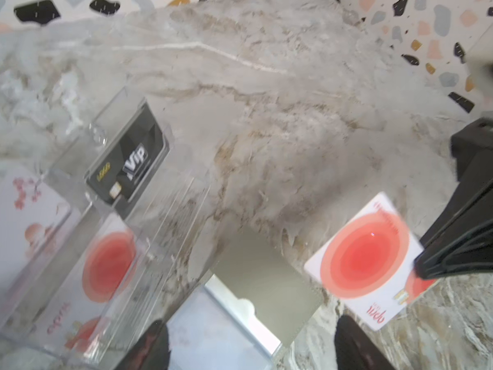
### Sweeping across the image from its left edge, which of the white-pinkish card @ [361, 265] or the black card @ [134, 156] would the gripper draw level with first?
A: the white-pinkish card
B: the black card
B

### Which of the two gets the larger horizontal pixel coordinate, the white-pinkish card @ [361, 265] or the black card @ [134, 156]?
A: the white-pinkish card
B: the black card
A

